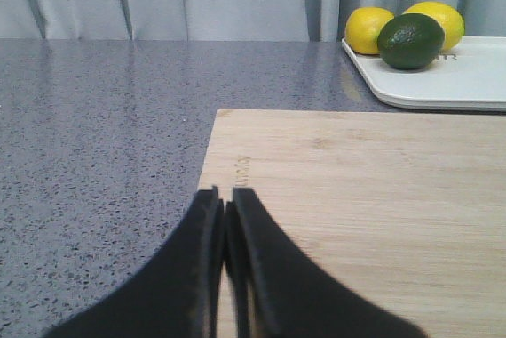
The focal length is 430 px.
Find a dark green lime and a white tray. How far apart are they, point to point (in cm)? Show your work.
Dark green lime: at (410, 41), depth ≈ 48.8 cm
White tray: at (465, 77), depth ≈ 49.7 cm
Offset in the image plane ≈ 7.7 cm
Depth offset = 49.7 − 48.8 = 0.9 cm
Straight-line distance = √(offset in the image plane² + depth offset²) = √(7.7² + 0.9²) = 7.8 cm
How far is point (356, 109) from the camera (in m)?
0.419
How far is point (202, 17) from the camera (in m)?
0.683
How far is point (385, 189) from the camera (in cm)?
26.1
